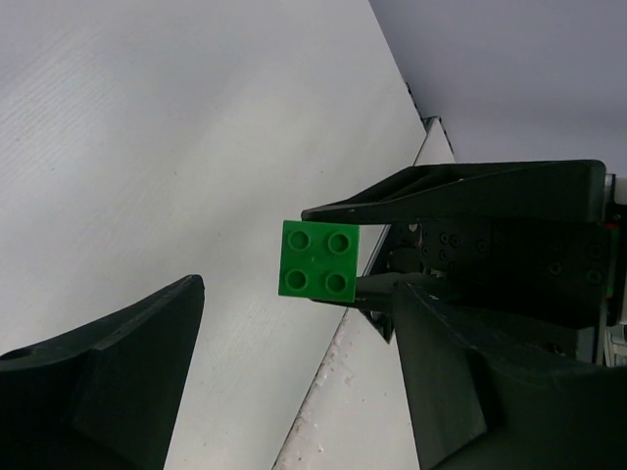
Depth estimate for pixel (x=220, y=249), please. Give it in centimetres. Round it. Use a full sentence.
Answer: The z-distance from the camera to pixel (x=220, y=249) is 36 centimetres.
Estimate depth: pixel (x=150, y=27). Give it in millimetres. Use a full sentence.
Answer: Along the camera's viewing axis, pixel (x=150, y=27) is 304 millimetres out.
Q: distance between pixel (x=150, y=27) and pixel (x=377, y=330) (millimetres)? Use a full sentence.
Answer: Pixel (x=150, y=27) and pixel (x=377, y=330) sit about 465 millimetres from each other.
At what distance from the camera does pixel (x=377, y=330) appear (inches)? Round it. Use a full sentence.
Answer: The range from the camera to pixel (x=377, y=330) is 22 inches.
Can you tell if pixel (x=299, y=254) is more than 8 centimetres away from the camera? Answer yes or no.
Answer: Yes.
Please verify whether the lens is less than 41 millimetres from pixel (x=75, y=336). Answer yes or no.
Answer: No.
